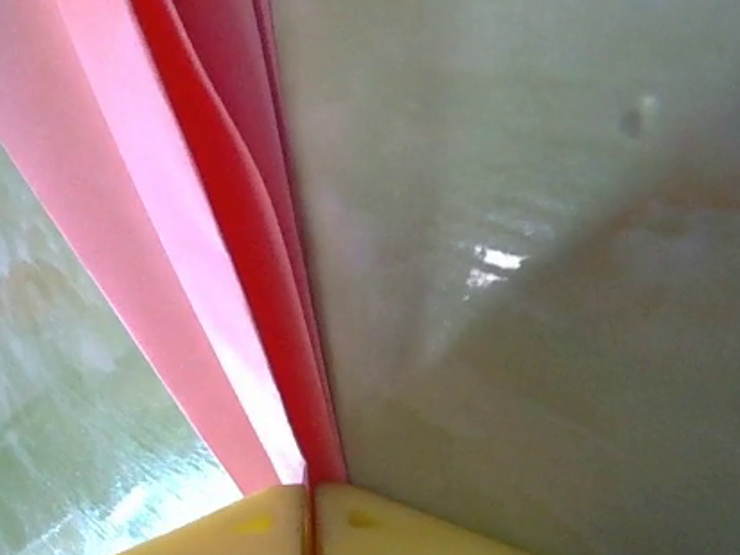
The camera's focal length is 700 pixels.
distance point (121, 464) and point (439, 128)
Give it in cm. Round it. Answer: 11 centimeters
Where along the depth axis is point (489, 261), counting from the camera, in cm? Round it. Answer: 6 centimeters
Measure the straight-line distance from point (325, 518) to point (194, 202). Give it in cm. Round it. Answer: 4 centimeters
